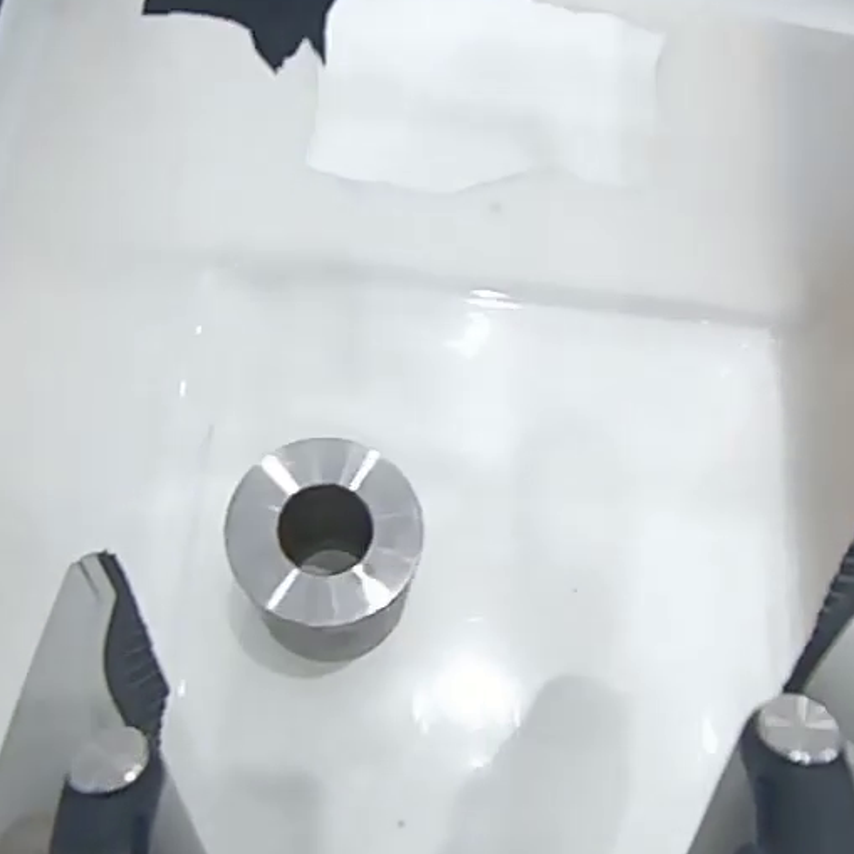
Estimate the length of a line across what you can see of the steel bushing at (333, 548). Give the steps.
Physical size ≈ 3.7 cm
Opposite edges: (225, 548), (420, 548)
Size in pixels = 420 - 225 = 195 px
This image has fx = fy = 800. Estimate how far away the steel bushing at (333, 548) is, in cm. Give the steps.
Distance from the camera = focal length × physical size / size in pixels = 800 × 3.7 / 195 = 15.2 cm
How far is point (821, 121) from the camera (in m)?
0.168
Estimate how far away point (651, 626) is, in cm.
21.0
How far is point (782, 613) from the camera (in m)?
0.215
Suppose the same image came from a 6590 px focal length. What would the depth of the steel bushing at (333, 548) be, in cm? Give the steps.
Distance from the camera = focal length × physical size / size in pixels = 6590 × 3.7 / 195 = 125.0 cm
